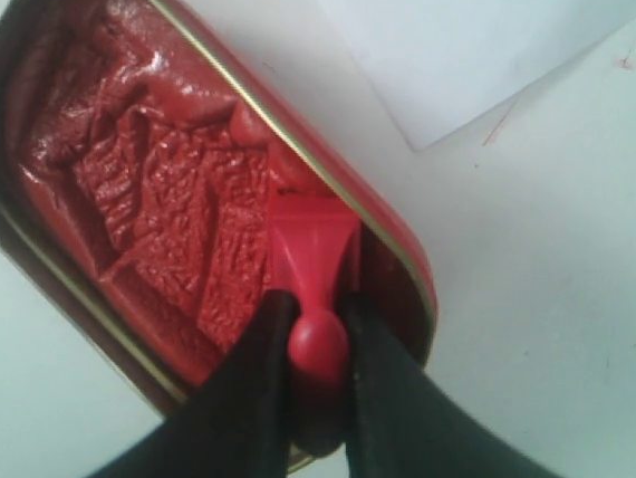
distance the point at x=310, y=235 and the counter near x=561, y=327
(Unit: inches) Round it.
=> 4 inches
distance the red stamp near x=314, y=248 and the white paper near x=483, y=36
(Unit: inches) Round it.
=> 4 inches
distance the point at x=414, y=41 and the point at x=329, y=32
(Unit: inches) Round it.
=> 1 inch
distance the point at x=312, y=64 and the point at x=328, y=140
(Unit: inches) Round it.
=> 1 inch
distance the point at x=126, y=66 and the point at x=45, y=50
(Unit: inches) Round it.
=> 1 inch
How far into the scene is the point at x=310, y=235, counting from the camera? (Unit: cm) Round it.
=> 11 centimeters
